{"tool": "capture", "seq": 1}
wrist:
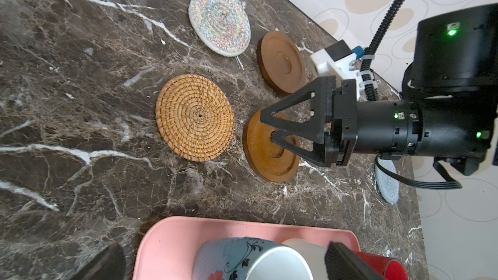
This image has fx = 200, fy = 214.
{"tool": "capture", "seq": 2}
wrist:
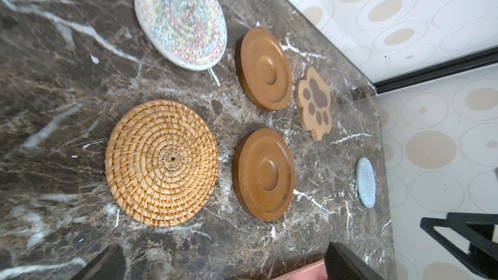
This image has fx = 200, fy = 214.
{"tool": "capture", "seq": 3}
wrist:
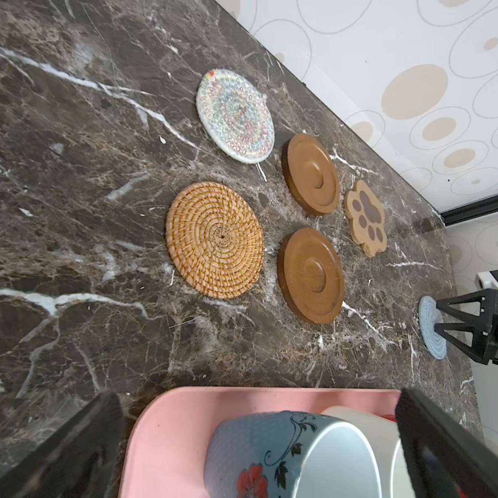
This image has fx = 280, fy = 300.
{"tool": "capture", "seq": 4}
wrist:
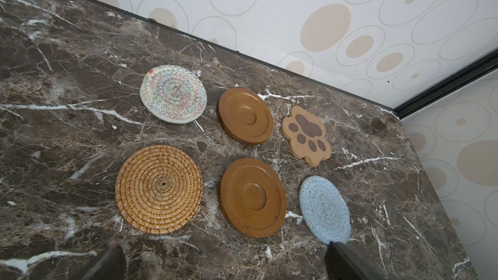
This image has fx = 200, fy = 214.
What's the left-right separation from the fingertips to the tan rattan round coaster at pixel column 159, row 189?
left 8.1 cm

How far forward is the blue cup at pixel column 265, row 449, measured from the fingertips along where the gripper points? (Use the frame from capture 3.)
about 3.5 cm

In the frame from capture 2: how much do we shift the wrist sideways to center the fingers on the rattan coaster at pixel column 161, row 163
left 5.5 cm

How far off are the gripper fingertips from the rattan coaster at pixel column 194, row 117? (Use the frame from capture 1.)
about 18.3 cm

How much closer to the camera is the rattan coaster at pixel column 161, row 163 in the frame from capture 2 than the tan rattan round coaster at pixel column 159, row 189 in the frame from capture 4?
7.4 cm

